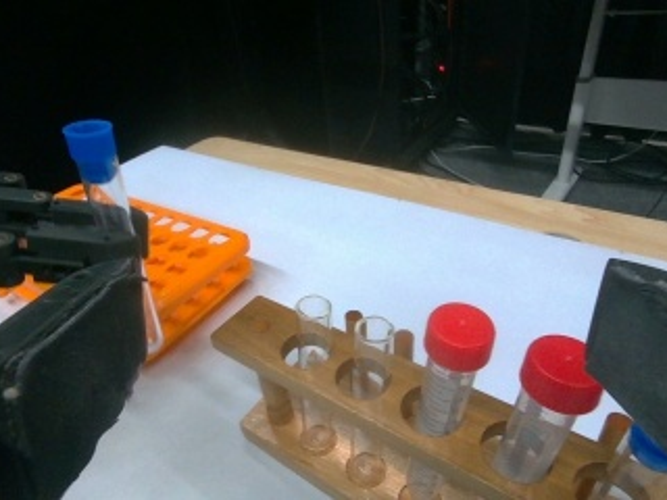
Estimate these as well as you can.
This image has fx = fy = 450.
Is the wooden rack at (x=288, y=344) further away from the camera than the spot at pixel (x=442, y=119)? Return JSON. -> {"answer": false}
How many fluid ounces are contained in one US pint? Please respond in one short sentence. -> One US pint contains 16 US fluid ounces.
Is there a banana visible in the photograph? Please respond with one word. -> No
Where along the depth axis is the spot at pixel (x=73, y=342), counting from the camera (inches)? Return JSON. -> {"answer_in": 2.5}
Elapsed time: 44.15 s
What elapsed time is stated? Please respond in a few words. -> 44.15 seconds
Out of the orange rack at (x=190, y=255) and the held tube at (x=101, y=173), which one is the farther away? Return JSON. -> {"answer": "orange rack"}
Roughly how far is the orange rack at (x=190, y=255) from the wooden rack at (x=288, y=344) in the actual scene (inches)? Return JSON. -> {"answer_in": 6.5}
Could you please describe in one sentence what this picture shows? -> The picture shows a black gripper at a table with a white covering, on which stand a wooden rack containing several tubes and an orange rack beside a blue-capped tube.
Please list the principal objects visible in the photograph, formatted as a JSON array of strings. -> ["wooden test tube rack", "orange rack", "open glass tubes", "tubes with red caps", "tubes with blue caps", "black gripper fingers", "white table covering"]
